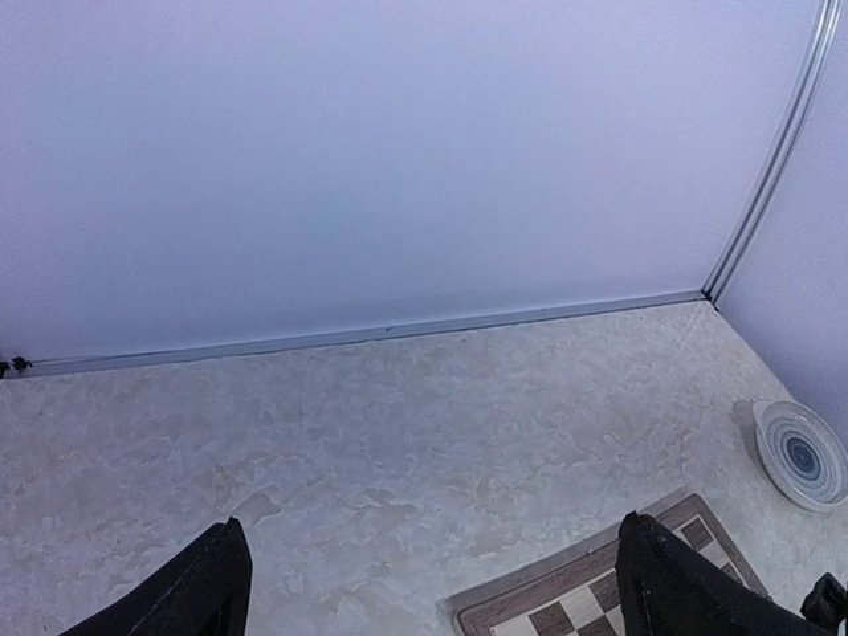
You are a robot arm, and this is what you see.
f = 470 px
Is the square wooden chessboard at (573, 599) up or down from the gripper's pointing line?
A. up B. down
B
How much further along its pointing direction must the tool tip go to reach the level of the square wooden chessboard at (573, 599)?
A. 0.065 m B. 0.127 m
B
